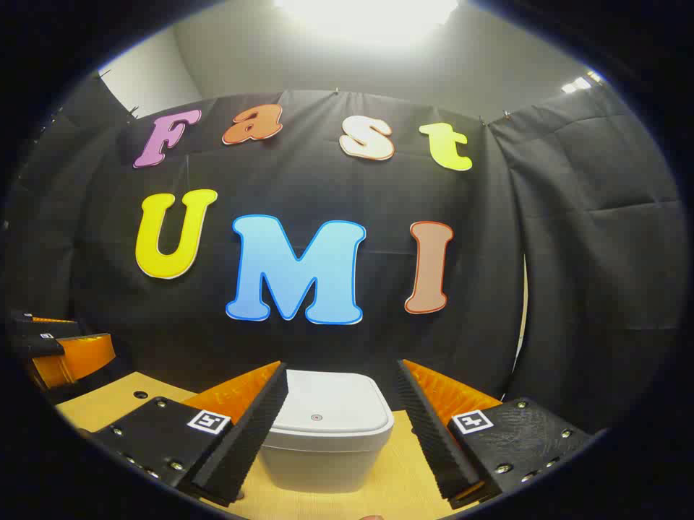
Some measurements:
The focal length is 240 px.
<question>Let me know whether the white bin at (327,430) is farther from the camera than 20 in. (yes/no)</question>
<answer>no</answer>
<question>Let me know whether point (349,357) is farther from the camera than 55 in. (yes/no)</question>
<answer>no</answer>
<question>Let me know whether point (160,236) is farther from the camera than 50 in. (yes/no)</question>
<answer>no</answer>
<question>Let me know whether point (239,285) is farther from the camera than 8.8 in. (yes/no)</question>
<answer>yes</answer>
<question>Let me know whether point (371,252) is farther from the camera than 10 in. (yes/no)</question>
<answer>yes</answer>
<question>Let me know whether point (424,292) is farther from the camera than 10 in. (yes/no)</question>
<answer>yes</answer>
